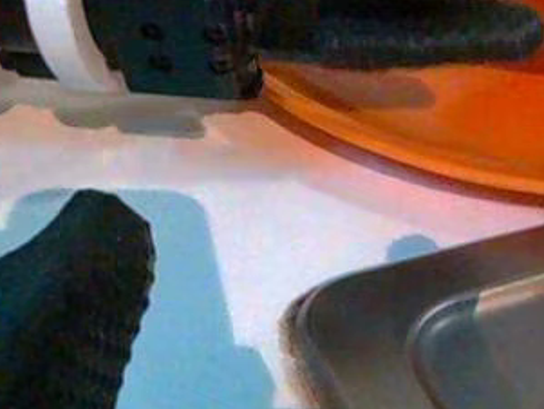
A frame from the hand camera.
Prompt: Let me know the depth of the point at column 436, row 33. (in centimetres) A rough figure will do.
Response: Approx. 18 centimetres

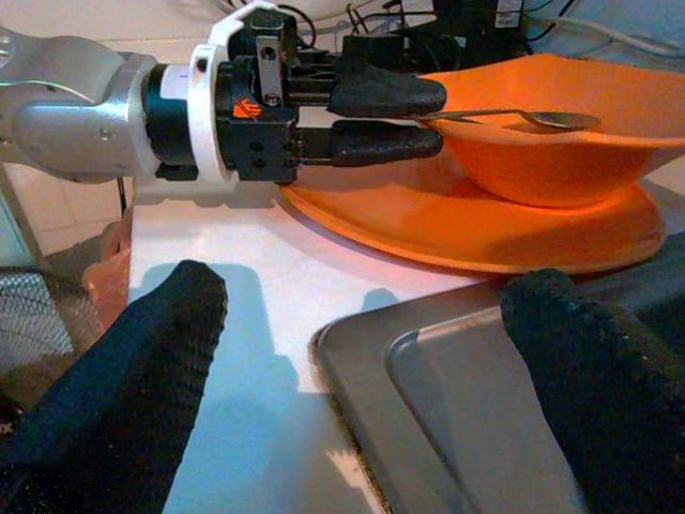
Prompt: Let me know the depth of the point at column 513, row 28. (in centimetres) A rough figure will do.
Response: Approx. 59 centimetres

